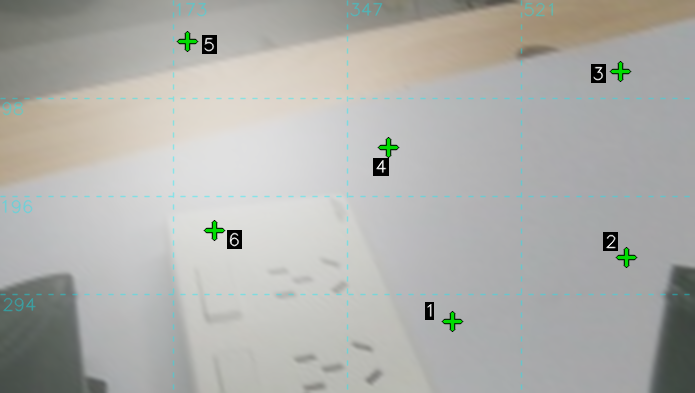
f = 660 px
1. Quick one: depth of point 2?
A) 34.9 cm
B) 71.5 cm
A) 34.9 cm
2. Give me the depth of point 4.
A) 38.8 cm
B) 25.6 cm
A) 38.8 cm
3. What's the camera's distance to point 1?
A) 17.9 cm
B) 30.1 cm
B) 30.1 cm
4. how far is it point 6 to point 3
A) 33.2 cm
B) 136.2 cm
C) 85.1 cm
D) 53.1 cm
A) 33.2 cm
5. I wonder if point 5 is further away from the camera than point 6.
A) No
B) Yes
B) Yes
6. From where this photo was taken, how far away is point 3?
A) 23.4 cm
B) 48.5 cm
B) 48.5 cm
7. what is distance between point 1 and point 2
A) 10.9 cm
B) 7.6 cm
A) 10.9 cm
